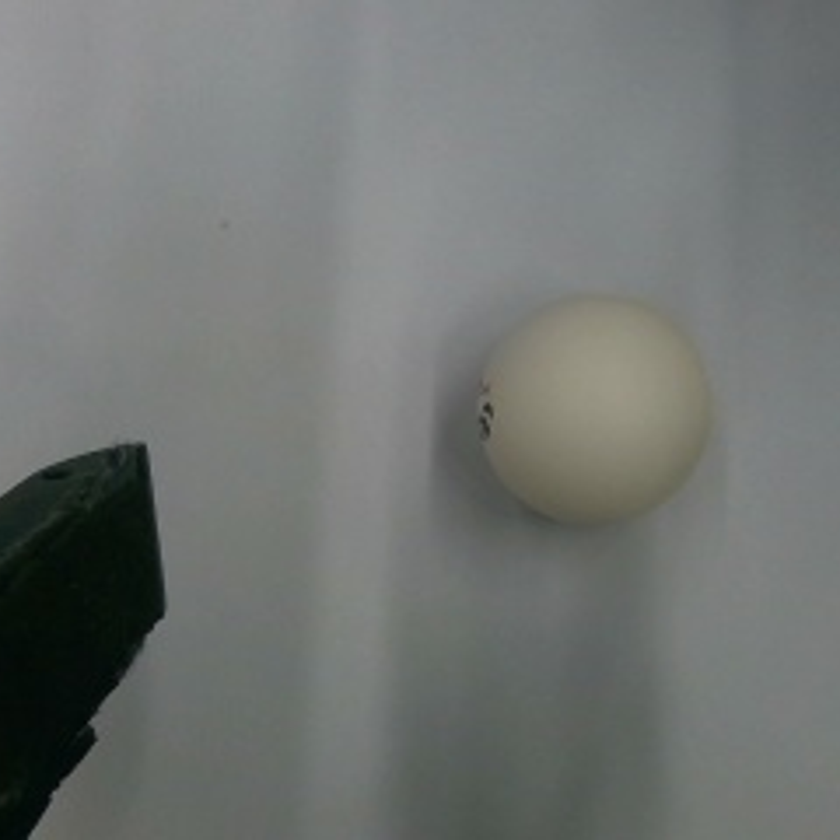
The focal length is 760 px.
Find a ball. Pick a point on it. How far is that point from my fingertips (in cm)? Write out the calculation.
Where the fingertips would meet: at (526, 470), depth ≈ 11.4 cm
Ball: at (596, 407), depth ≈ 11.9 cm
Forward = object depth - fingertip depth = 11.9 - 11.4 = 0.5 cm
Right of the fingertips ≈ 1.1 cm
Down from the fingertips ≈ -0.9 cm
Distance = √(forward² + right² + down²) = √(0.5² + 1.1² + (-0.9)²) = 1.5 cm
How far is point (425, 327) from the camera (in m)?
0.161
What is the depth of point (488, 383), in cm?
13.0
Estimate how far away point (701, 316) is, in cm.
15.8
